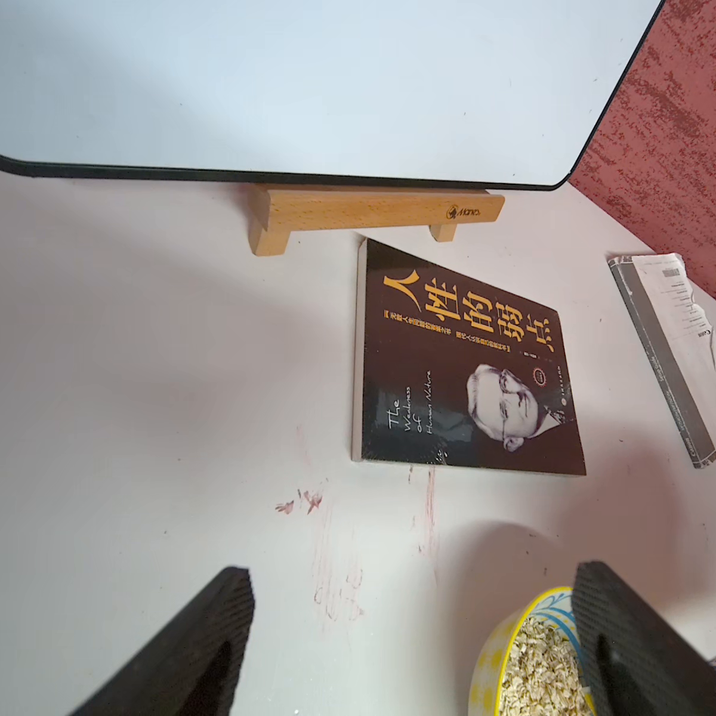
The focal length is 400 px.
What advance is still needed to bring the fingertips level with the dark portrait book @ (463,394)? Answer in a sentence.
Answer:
In the gripper's forward direction, the gap from the tips to the dark portrait book @ (463,394) measures 7.3 in.
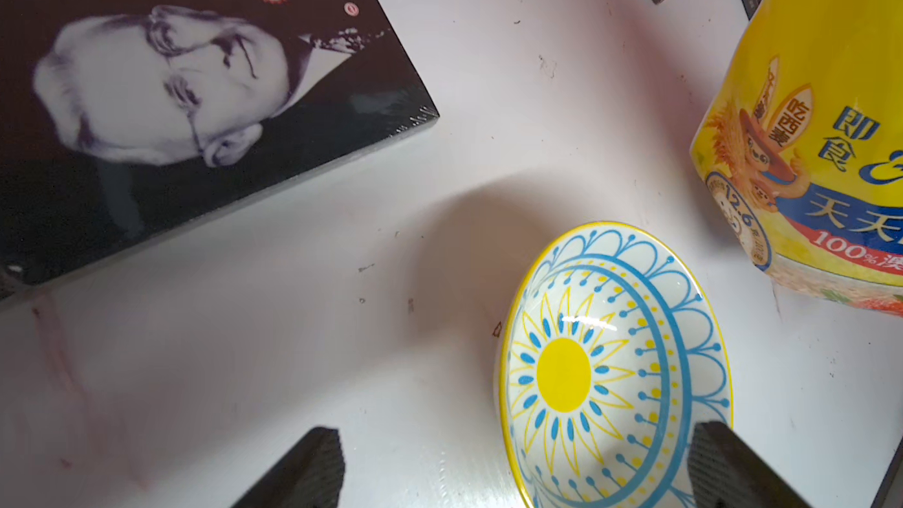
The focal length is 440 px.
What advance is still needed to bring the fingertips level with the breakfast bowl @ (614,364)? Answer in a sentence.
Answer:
In the gripper's forward direction, the gap from the tips to the breakfast bowl @ (614,364) measures 4.0 in.
